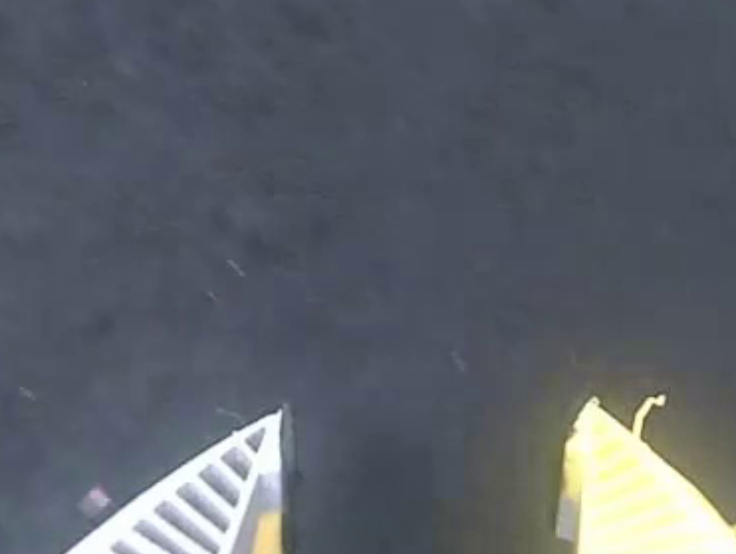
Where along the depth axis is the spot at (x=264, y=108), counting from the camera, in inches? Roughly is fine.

7 in

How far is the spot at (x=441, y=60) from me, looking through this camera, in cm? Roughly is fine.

21 cm

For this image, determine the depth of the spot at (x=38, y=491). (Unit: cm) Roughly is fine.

15 cm

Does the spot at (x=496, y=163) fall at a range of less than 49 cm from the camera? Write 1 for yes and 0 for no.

1

